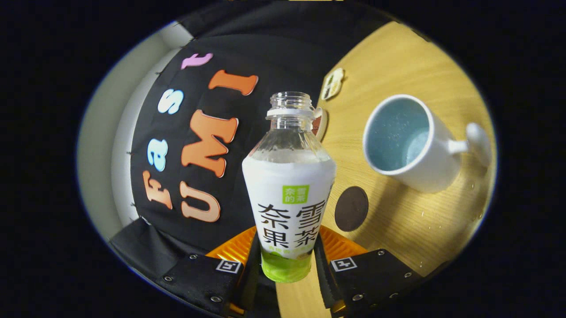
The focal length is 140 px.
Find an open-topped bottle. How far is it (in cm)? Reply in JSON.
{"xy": [288, 189], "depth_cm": 7.5}
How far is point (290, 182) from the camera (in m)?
0.073
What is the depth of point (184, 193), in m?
0.721
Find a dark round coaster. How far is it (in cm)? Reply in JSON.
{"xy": [351, 208], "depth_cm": 28.5}
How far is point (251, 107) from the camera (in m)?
0.712
